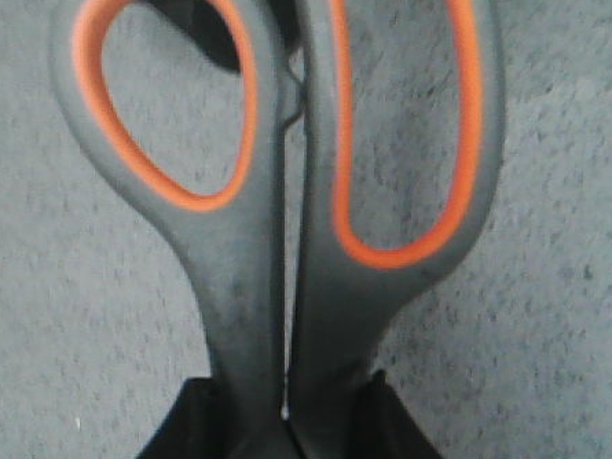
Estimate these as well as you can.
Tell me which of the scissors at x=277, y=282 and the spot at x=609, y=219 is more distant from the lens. spot at x=609, y=219
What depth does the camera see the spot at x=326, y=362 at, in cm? 11.6
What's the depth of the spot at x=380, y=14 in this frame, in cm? 35.8
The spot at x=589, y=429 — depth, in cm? 29.1
